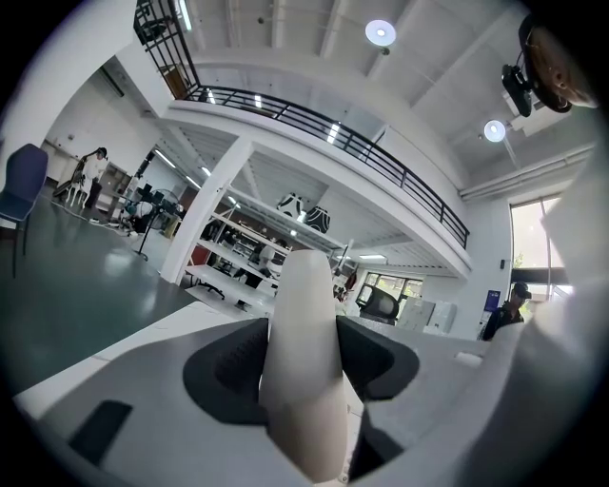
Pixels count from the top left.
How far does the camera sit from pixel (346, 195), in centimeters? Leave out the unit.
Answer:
207.6
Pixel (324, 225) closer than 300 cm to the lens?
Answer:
Yes.
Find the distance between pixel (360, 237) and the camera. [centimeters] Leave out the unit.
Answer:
388.8
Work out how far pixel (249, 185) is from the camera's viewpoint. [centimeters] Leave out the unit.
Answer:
358.2
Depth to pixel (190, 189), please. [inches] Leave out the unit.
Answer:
208.7
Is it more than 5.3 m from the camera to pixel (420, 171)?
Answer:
No.
